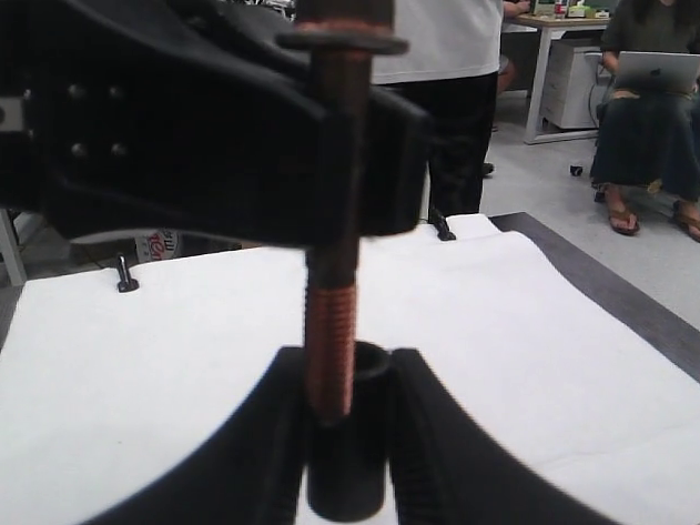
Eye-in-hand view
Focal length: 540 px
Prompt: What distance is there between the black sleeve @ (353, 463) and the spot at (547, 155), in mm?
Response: Approx. 3405mm.

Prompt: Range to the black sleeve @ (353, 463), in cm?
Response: Approx. 10.8cm.

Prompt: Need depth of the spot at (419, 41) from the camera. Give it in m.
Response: Approx. 1.267m.

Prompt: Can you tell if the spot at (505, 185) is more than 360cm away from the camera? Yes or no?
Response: No.

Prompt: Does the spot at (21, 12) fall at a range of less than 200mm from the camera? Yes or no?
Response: Yes.

